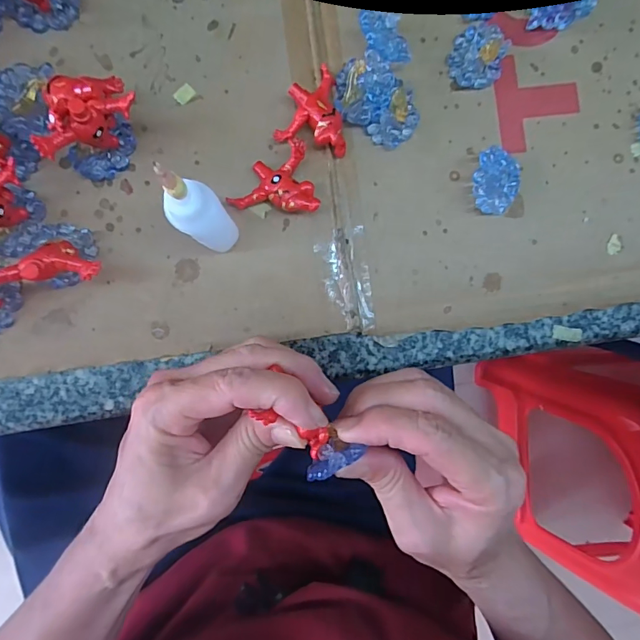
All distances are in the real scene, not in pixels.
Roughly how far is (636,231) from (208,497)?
10.94 inches

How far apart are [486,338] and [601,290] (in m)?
0.07

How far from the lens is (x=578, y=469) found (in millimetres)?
1063

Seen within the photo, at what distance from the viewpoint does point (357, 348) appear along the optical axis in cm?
26.4

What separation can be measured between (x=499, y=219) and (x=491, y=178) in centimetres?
2.5

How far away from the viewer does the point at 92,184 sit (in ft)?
0.81

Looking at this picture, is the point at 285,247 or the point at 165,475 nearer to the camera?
the point at 165,475

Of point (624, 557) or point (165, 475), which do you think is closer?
point (165, 475)

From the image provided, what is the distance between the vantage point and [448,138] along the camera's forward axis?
0.852 feet

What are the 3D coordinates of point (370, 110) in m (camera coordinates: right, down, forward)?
(0.028, -0.116, 0.248)

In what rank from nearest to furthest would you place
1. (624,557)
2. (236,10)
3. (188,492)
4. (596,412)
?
(188,492), (236,10), (624,557), (596,412)

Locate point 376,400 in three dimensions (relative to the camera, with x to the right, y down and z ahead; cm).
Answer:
(2.4, 3.5, 19.5)

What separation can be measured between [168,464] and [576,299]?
9.39 inches

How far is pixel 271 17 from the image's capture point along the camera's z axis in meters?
0.25

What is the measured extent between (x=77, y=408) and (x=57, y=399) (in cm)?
1.2

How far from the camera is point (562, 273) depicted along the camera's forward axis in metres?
0.26

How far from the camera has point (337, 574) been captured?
1.101 ft

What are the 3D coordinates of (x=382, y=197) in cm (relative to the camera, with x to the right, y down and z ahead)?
(3.5, -7.0, 25.6)

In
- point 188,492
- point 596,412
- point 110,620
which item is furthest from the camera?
point 596,412

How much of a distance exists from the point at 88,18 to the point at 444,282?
247mm

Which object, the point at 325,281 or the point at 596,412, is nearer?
the point at 325,281

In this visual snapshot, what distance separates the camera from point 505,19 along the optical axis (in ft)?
0.86

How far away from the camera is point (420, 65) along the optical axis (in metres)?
0.26
